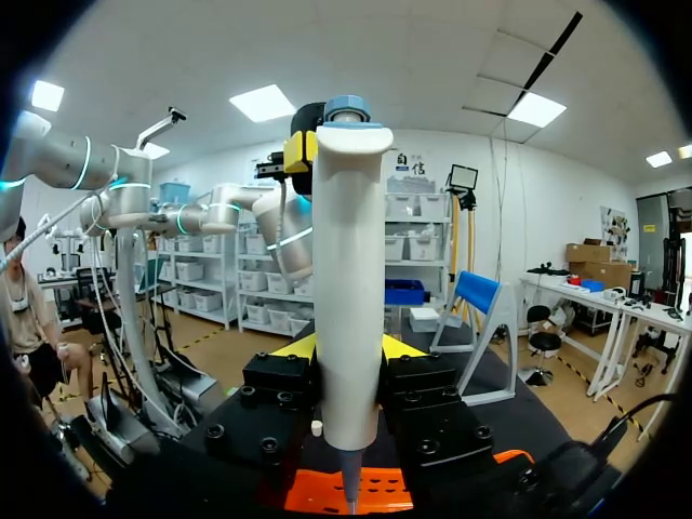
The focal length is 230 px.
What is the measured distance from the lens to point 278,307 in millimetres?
2567

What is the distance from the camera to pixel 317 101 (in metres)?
2.07

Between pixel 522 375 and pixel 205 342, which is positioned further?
pixel 205 342

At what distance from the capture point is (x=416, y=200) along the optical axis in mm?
2208

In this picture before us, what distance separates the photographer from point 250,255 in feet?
7.95

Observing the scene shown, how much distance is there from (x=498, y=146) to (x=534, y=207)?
0.97 m

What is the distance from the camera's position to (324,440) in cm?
29.4

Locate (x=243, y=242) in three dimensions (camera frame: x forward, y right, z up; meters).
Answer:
(2.738, -1.390, 0.125)

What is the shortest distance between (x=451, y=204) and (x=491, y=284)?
183.2 cm

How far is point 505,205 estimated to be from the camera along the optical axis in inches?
95.57

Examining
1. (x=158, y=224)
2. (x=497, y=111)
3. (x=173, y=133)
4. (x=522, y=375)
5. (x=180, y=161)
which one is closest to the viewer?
(x=158, y=224)

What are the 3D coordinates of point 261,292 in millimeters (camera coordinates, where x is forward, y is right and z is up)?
(2409, -1011, -452)

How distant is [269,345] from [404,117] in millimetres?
3034

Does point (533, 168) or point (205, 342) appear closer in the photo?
point (205, 342)

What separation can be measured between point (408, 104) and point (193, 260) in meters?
3.82

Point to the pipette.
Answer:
(349, 271)

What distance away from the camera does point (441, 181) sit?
256.6 cm

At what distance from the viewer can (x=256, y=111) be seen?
2.11m
